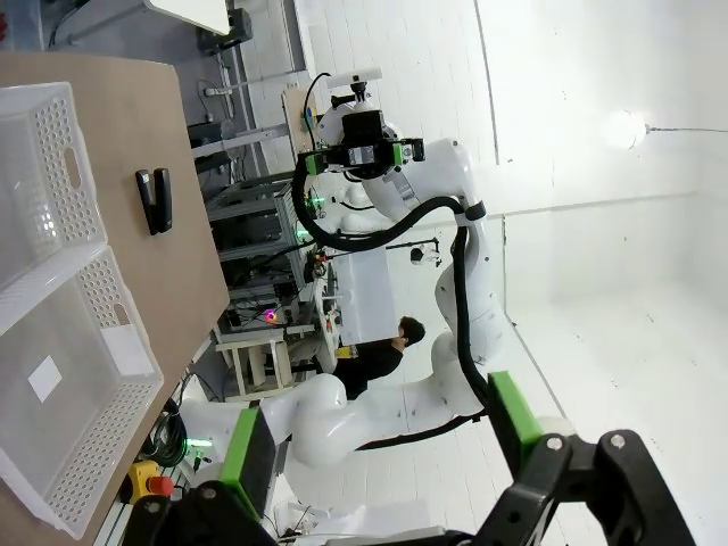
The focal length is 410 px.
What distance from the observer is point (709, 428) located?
2233 mm

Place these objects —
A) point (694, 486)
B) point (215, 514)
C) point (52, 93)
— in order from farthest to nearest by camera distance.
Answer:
point (694, 486)
point (52, 93)
point (215, 514)

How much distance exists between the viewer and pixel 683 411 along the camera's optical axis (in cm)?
249.0

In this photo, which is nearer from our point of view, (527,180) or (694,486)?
(694,486)

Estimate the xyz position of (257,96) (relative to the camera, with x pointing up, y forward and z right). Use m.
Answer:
(1.770, 3.634, -1.048)

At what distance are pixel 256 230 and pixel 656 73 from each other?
4307 mm

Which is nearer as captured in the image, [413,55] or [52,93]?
[52,93]

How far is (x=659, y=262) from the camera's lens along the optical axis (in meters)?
4.124

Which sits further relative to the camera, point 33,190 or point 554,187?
point 554,187

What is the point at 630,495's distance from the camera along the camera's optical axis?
0.243 feet

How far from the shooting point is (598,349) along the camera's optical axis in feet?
11.546

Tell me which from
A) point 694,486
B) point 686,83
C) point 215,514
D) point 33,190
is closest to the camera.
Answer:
point 215,514

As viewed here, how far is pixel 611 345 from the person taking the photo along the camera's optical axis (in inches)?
139.14

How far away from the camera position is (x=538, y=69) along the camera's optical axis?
344.3cm

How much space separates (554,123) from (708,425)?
313.6cm

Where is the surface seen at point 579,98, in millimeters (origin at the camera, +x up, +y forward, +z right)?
(1824, 3505, 2149)

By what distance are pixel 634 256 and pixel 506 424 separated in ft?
16.652

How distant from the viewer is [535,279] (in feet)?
14.351

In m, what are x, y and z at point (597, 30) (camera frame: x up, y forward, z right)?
(2.519, 3.163, 2.338)

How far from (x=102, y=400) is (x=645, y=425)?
3386 millimetres

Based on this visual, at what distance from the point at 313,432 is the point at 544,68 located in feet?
13.111

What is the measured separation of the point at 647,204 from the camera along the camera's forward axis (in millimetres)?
3862

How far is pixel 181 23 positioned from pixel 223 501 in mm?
3415
